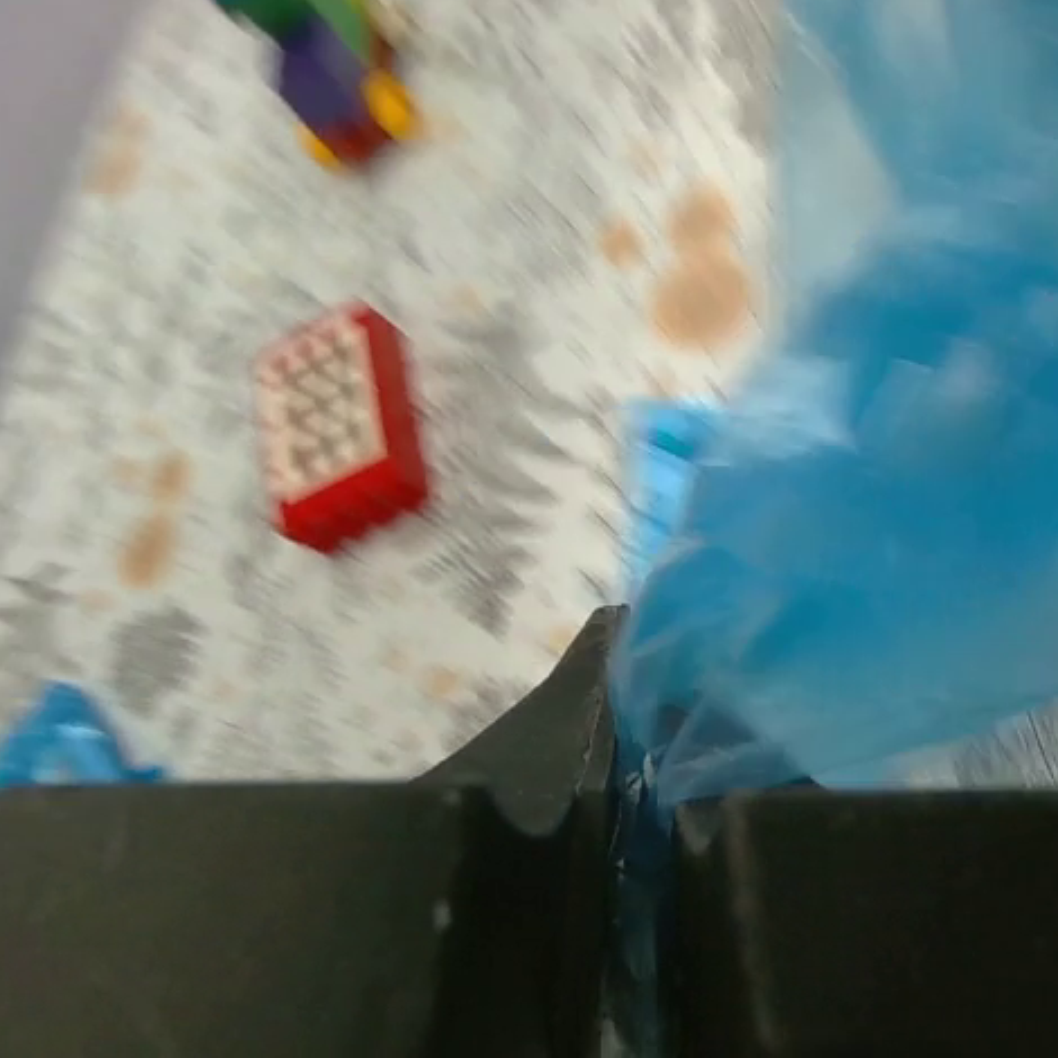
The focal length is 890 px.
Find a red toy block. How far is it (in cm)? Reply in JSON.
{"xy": [345, 467], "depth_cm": 38.0}
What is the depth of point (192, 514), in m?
0.454
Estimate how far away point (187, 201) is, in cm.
54.1
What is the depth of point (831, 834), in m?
0.033
